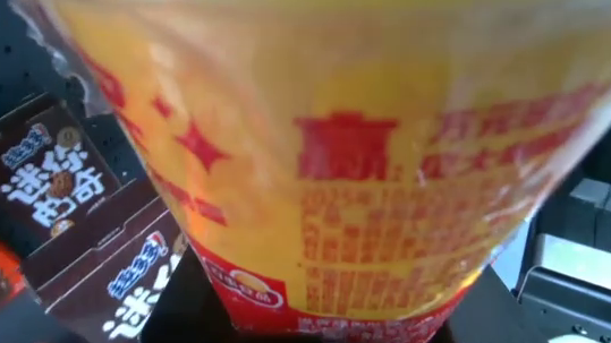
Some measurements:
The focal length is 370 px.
* **distance camera to the surface at (33, 171) (inches):** 12.4
* **the surface at (43, 228) camera distance (inches):** 12.9
* **distance camera to the surface at (43, 230) (inches):** 12.9
* **d(the surface at (1, 204), the surface at (11, 82)) (inches):** 4.2
